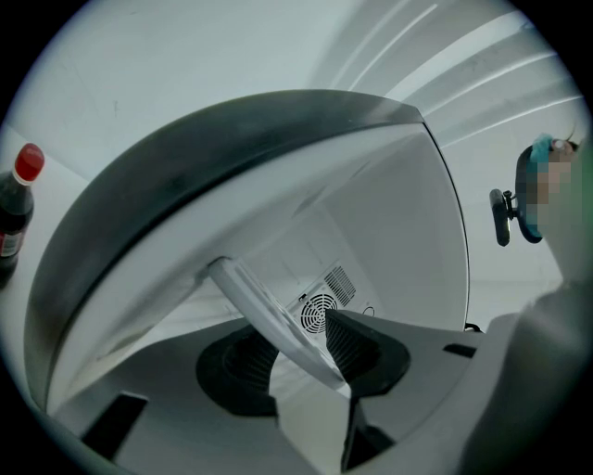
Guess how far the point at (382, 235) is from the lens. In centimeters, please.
I'd say 20.1 cm.
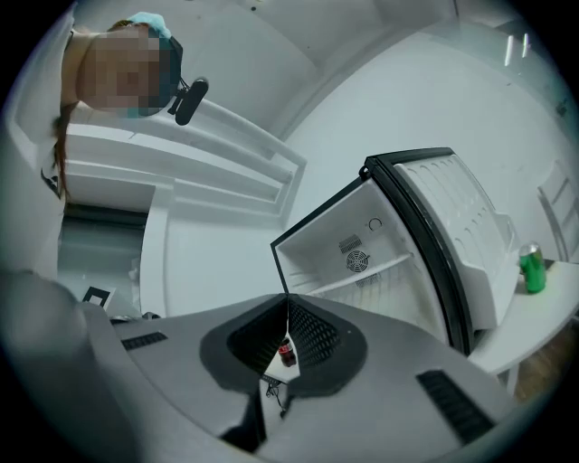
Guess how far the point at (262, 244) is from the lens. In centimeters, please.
I'd say 104.4 cm.
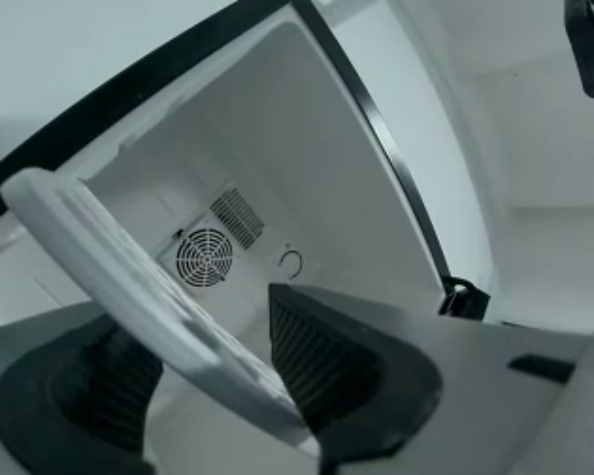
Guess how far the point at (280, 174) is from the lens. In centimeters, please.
I'd say 36.5 cm.
